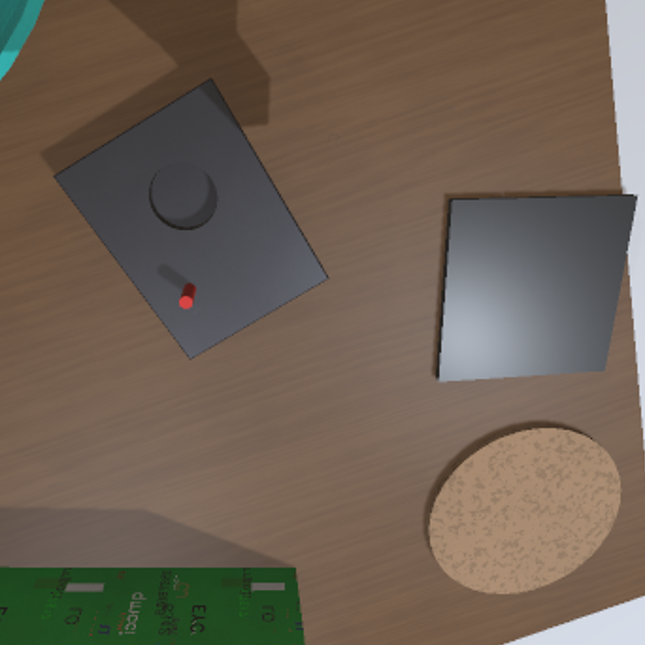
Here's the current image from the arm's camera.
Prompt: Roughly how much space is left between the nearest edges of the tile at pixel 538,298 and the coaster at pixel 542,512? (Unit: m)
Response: 0.025 m

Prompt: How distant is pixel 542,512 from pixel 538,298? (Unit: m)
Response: 0.103 m

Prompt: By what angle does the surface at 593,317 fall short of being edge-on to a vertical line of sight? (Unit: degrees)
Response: 90 degrees

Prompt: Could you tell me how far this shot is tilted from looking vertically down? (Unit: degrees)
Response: 22 degrees

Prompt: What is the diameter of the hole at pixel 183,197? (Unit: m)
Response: 0.021 m

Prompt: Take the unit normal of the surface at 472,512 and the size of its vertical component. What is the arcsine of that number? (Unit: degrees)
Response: 90 degrees

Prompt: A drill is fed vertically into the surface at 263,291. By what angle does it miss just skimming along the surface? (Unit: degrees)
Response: 90 degrees

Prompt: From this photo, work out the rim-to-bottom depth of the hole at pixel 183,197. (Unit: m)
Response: 0.006 m

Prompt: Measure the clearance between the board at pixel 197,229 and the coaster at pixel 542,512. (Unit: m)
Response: 0.103 m

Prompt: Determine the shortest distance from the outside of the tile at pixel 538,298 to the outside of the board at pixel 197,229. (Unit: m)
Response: 0.045 m

